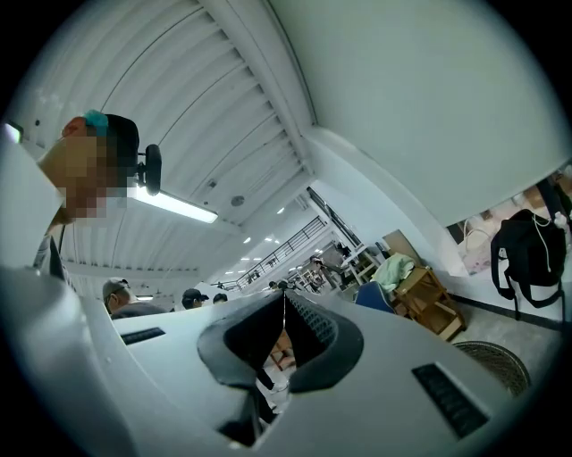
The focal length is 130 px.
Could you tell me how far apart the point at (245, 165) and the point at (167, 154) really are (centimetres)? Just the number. 98.3
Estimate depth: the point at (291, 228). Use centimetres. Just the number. 485.2
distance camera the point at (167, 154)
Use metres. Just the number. 1.034
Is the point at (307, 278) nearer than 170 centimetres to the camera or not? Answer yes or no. No
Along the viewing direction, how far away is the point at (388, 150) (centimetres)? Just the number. 83.1
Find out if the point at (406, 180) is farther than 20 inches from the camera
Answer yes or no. Yes
